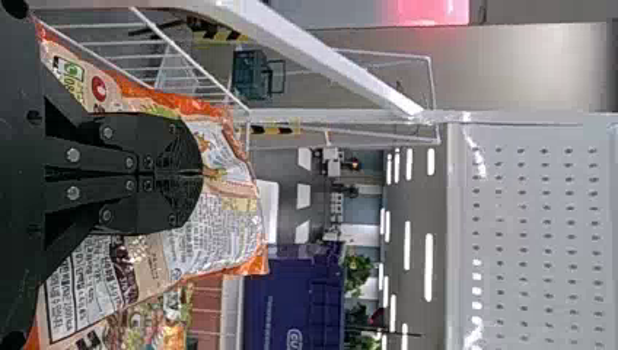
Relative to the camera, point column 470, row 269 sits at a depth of 355 mm.
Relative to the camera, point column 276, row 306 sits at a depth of 1021 mm.
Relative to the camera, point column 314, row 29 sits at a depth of 2184 mm.
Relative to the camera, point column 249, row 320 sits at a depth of 1039 mm.
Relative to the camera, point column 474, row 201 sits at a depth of 362 mm.
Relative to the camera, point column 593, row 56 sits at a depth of 1869 mm.
